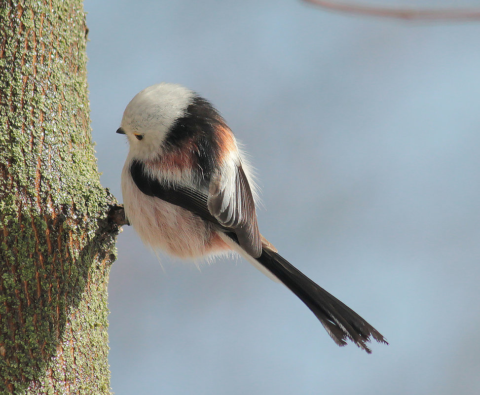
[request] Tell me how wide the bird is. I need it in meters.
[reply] 0.048
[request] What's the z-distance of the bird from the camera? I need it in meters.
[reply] 0.263
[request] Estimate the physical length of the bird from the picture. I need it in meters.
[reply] 0.130
